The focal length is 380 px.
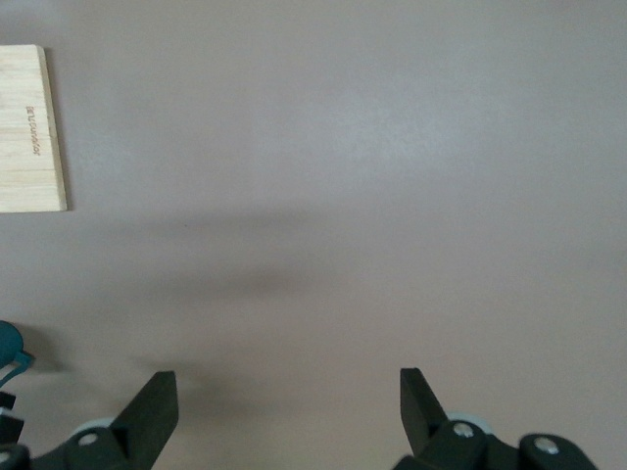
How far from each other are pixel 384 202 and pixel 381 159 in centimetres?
6.4

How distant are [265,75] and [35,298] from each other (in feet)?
1.704

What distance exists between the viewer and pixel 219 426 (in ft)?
2.136

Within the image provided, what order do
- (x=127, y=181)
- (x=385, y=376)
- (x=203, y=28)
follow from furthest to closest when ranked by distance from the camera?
(x=385, y=376), (x=127, y=181), (x=203, y=28)

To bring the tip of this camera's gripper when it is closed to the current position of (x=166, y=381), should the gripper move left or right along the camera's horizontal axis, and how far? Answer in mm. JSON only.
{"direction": "left", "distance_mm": 52}

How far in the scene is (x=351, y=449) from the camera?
0.650m

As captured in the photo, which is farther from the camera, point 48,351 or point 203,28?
point 48,351

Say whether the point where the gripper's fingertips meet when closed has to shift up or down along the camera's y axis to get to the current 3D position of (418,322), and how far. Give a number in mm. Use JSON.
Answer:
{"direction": "down", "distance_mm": 78}

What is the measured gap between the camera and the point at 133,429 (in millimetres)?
114

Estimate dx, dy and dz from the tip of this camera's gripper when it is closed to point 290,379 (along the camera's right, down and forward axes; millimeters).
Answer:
(-32, 179, 467)

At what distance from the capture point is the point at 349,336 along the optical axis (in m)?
0.614

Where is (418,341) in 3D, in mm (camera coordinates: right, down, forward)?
(166, 169, 612)

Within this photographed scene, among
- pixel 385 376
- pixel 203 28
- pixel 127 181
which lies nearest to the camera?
pixel 203 28

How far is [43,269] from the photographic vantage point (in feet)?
2.005

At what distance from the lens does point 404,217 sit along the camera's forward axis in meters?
0.578

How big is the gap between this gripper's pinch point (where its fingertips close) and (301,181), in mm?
434

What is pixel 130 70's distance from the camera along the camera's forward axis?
1.813 ft

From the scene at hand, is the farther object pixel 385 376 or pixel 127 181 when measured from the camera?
pixel 385 376

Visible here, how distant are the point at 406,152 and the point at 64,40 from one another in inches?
20.71

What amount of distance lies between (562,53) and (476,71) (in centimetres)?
12.1

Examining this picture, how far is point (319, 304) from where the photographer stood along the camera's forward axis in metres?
0.607

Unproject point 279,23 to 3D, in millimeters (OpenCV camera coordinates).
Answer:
(-52, -304, 535)

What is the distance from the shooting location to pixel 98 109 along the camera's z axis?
563mm

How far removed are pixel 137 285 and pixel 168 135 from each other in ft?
0.802

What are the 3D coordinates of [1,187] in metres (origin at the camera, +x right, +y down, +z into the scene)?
(-0.477, -0.075, 0.570)

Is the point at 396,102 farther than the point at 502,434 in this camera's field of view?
No

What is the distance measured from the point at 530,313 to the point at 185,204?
0.569 meters
